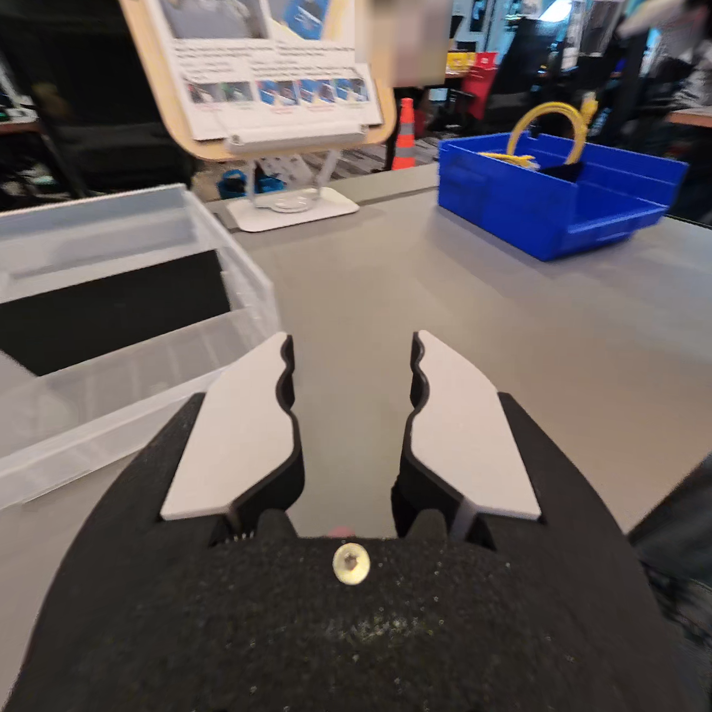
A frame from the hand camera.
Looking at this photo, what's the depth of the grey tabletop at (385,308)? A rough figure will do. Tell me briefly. Roughly 353 mm.
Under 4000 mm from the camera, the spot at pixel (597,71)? Yes.
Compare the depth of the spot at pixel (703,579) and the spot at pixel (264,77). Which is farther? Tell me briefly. the spot at pixel (264,77)
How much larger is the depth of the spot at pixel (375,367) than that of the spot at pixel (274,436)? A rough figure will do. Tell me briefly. 211 mm, approximately.
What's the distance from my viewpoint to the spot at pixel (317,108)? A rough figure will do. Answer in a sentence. Its depth is about 440 mm.
